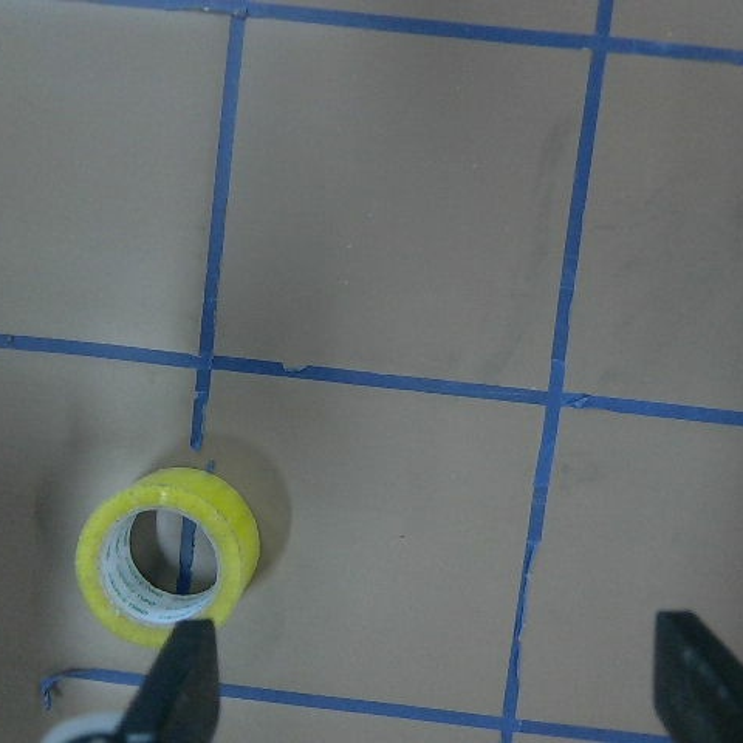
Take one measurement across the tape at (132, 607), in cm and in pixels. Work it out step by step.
True span ≈ 11.7 cm
Edges: (79, 585), (255, 526)
Span in pixels = √((255 − 79)² + (585 − 526)²) = 186 px
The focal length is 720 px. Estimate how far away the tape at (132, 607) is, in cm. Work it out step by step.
Depth = focal length × true span / span in pixels = 720 × 11.7 / 186 = 45.3 cm
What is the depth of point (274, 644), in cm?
51.8
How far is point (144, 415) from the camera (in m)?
0.51
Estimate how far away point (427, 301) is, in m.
0.49
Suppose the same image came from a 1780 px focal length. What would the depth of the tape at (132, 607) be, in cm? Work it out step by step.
Depth = focal length × true span / span in pixels = 1780 × 11.7 / 186 = 112.0 cm
